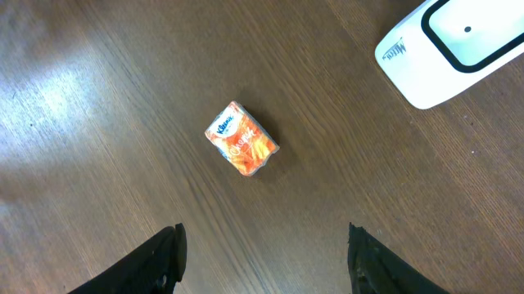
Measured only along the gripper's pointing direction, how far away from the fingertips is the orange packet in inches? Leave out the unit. 8.1
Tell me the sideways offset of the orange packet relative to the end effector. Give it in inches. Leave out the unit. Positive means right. -0.8
